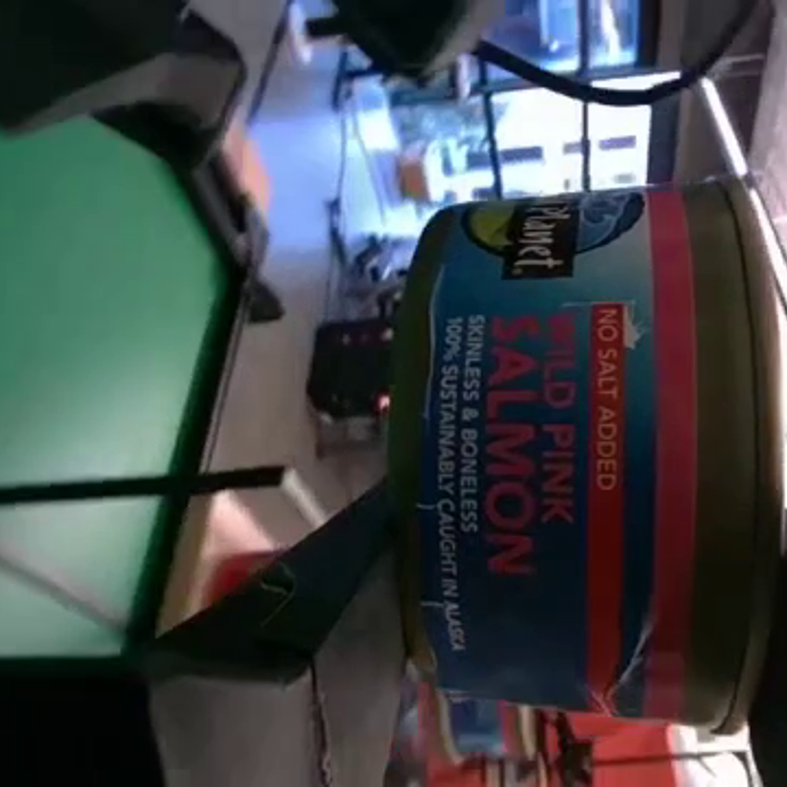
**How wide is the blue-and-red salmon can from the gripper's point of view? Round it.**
about 4cm

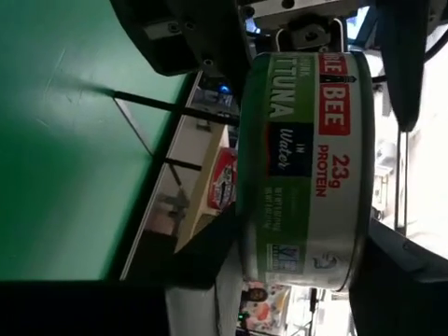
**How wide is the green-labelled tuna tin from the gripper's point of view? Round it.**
about 3cm

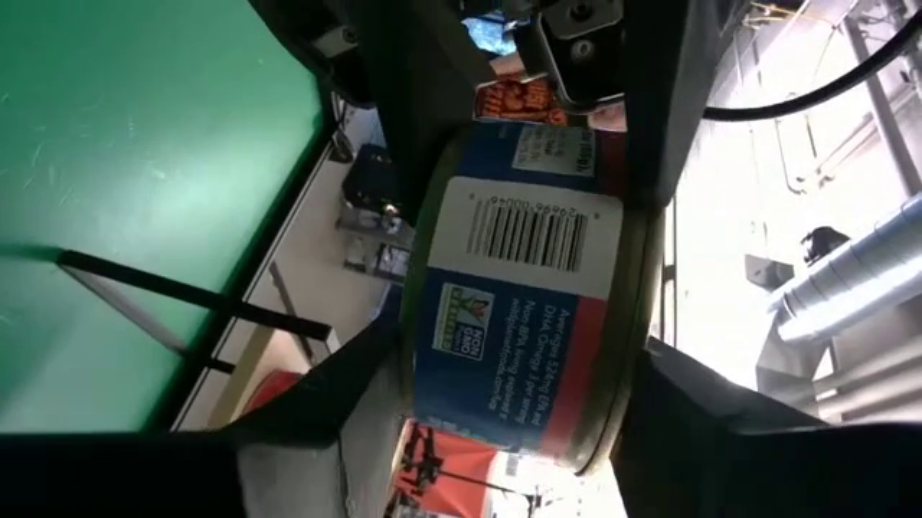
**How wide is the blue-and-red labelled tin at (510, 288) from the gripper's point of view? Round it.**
about 4cm

